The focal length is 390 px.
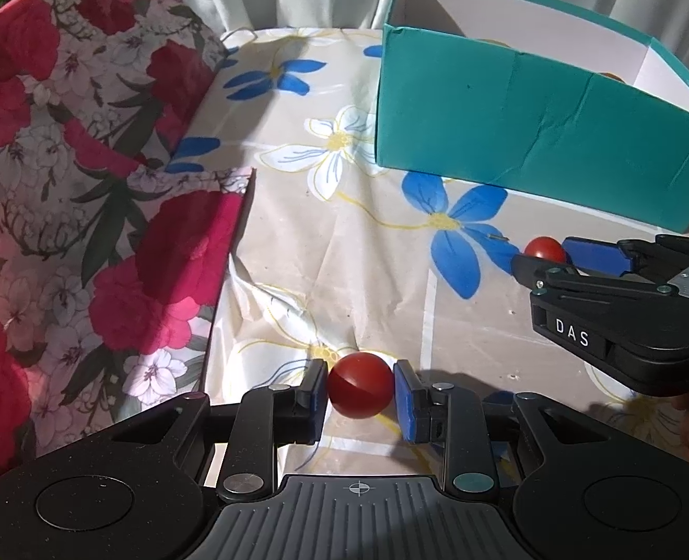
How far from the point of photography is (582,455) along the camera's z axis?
0.201 feet

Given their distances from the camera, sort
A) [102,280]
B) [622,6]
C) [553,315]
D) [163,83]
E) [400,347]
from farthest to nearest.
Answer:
[622,6], [163,83], [102,280], [400,347], [553,315]

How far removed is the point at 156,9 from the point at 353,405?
1.228 ft

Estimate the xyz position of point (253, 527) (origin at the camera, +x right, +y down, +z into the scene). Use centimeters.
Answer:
(-1.4, 3.8, 5.1)

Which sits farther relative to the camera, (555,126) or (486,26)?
(486,26)

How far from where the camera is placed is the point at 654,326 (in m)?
0.105

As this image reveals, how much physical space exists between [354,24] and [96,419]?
504 mm

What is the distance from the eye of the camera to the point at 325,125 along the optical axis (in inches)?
11.93

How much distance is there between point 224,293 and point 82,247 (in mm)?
116

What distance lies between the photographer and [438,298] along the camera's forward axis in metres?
0.217

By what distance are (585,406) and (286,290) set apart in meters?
0.183

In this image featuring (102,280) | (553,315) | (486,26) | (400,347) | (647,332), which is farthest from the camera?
(486,26)

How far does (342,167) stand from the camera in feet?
0.879

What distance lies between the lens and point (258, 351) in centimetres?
19.8

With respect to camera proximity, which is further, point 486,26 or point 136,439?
point 486,26

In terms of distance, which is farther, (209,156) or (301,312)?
(209,156)

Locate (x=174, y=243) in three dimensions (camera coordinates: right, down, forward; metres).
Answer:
(-0.112, -0.024, 0.240)

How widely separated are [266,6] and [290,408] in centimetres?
51.0

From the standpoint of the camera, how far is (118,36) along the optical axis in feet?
0.790

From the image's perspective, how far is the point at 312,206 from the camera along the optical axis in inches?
10.01

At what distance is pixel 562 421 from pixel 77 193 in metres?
0.294

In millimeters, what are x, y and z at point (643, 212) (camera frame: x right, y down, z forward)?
(240, -54, 243)

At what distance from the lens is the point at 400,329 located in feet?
0.678
